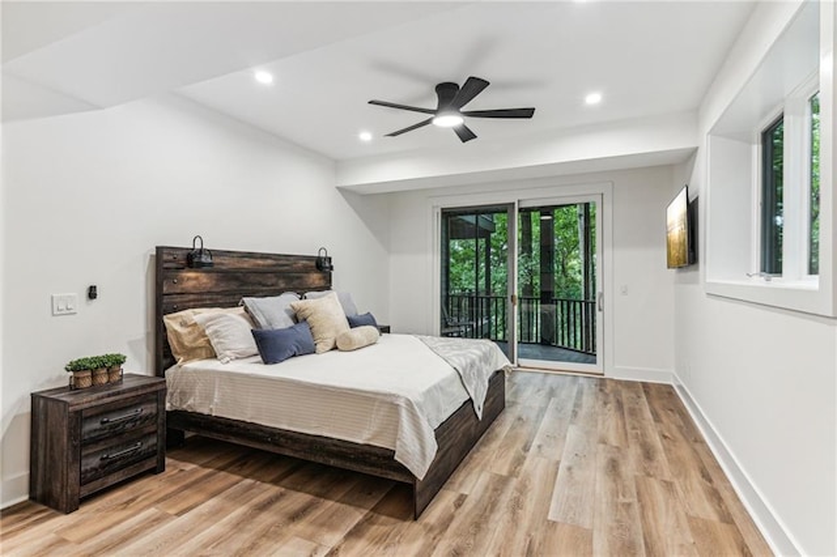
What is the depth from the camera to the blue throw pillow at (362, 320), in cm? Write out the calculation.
Opposite edges: (347, 319), (376, 320)
Physical size across the line of sight ≈ 28.0 cm
Size in pixels = √((376 − 347)² + (320 − 319)²) = 29 px
Focal length ≈ 420 px
Distance from the camera = focal length × physical size / size in pixels = 420 × 28.0 / 29 = 405.5 cm
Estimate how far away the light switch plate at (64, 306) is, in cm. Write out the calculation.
Opposite edges: (51, 305), (77, 305)
Physical size across the line of sight ≈ 16.1 cm
Size in pixels = 77 − 51 = 26 px
Distance from the camera = focal length × physical size / size in pixels = 420 × 16.1 / 26 = 260.1 cm
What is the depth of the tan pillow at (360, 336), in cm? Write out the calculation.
Opposite edges: (335, 344), (379, 332)
Physical size across the line of sight ≈ 38.3 cm
Size in pixels = √((379 − 335)² + (344 − 332)²) = 46 px
Distance from the camera = focal length × physical size / size in pixels = 420 × 38.3 / 46 = 349.7 cm
